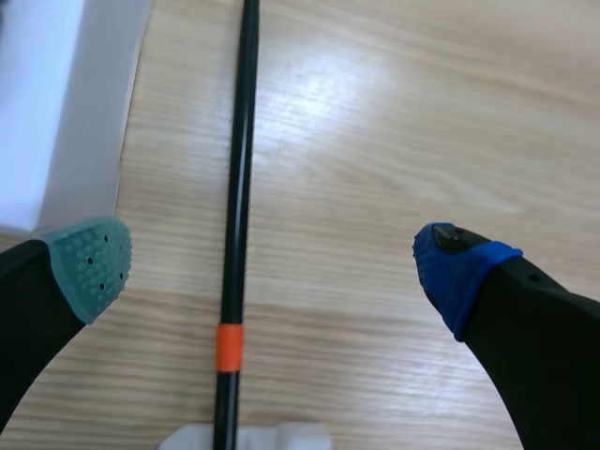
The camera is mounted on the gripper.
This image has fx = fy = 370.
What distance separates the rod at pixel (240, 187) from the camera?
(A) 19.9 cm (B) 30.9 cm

A

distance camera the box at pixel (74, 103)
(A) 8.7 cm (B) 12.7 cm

B

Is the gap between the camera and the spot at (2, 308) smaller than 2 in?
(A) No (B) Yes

A

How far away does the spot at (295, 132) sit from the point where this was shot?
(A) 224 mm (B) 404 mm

A

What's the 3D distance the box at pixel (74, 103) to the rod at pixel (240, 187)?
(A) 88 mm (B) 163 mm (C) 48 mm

A

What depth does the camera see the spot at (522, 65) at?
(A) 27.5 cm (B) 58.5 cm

A

